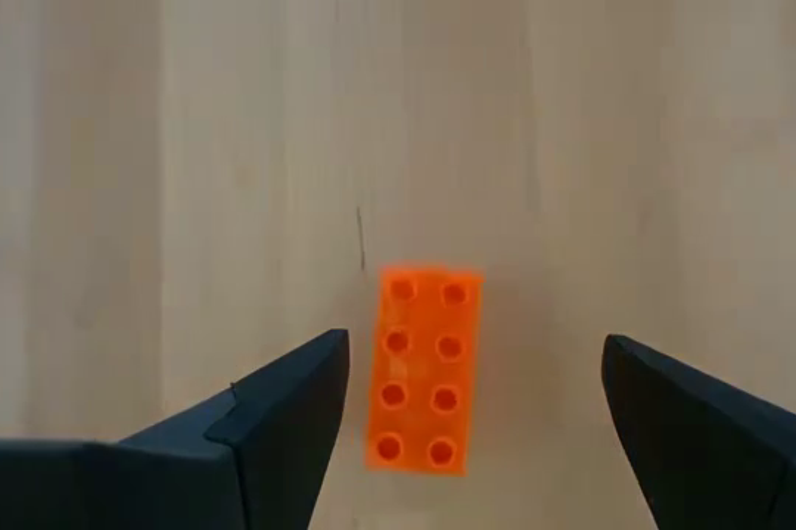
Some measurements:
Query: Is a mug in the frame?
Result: No.
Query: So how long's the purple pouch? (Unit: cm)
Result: I don't see any purple pouch in this image.
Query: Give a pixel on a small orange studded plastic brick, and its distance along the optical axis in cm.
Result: column 428, row 367, 14.9 cm
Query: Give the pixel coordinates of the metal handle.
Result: I can't tell, because I don't see any metal handle.
